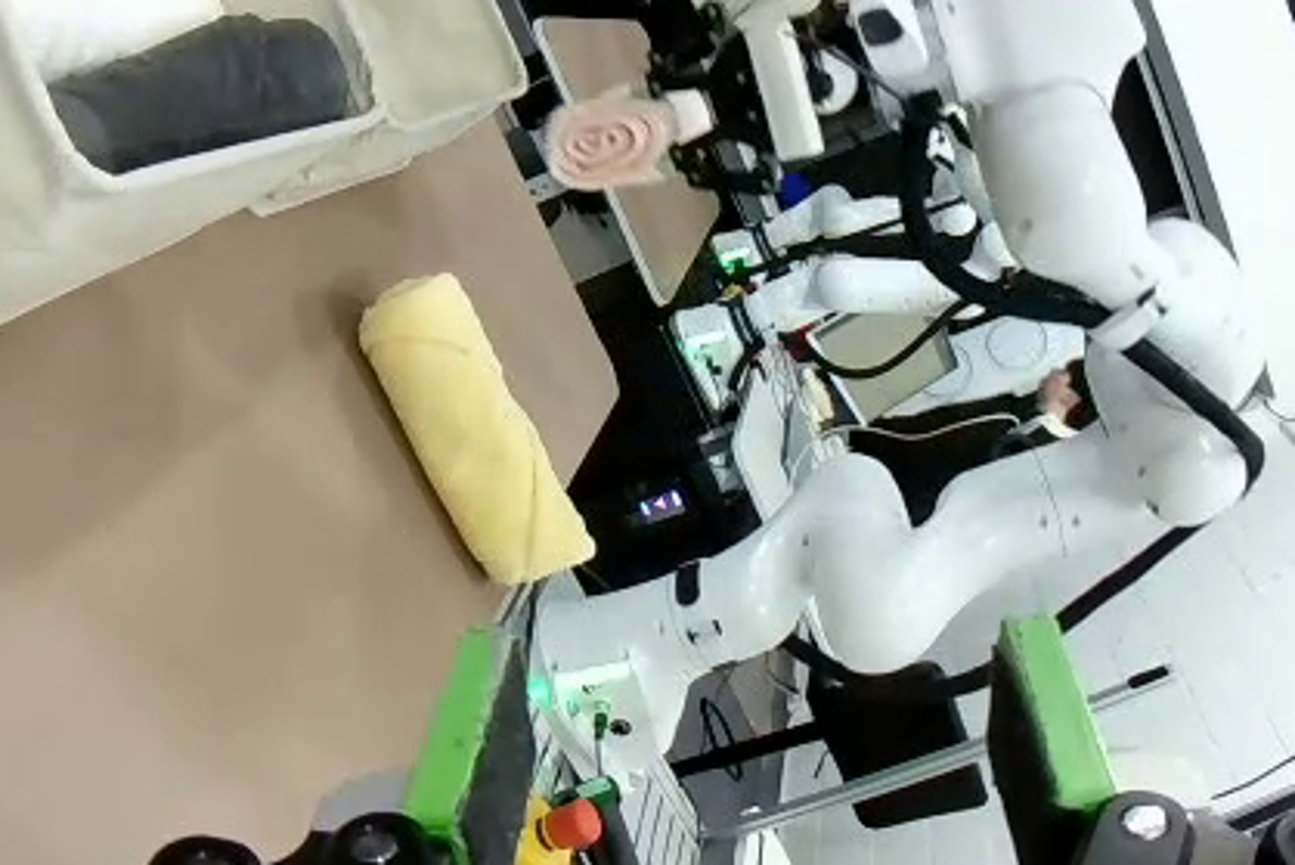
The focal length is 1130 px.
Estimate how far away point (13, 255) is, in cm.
32.5
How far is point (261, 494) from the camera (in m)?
0.551
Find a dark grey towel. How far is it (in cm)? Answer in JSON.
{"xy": [237, 82], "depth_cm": 46.2}
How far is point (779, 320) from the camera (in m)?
2.149
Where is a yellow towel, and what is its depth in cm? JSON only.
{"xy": [484, 457], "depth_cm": 71.5}
